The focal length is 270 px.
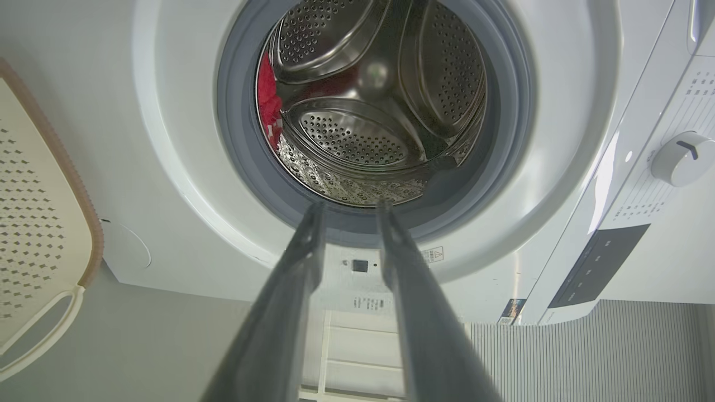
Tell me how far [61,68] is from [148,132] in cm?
11.3

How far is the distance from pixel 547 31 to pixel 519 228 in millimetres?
225

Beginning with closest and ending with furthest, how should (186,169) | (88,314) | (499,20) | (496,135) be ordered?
1. (499,20)
2. (496,135)
3. (186,169)
4. (88,314)

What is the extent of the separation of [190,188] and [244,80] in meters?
0.169

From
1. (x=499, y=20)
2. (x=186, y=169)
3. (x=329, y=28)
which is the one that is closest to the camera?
(x=499, y=20)

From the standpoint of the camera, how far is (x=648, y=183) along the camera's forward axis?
0.981 ft

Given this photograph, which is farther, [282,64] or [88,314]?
[282,64]

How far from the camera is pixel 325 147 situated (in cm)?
76.1

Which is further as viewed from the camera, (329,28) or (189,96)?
(329,28)

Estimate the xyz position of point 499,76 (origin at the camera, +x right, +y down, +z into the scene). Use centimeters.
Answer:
(14.4, -11.7, 26.9)

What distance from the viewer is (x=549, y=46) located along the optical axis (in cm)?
25.1

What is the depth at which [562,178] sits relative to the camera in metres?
0.307

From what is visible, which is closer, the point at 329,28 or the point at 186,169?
the point at 186,169

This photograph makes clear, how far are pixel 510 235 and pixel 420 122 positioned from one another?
40.8 cm

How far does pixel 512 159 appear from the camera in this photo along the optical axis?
0.310 meters

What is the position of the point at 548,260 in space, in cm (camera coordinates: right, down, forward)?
(26.1, 9.0, 36.2)

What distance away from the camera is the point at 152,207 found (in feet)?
1.259

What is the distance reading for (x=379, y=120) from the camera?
70.7cm

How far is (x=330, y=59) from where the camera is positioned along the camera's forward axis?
63.5 cm

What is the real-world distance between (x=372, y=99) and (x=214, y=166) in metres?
0.437

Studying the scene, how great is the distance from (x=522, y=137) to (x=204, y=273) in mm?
497

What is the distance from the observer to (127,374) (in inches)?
21.88

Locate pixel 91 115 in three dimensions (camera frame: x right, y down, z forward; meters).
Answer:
(-0.317, -0.094, 0.317)
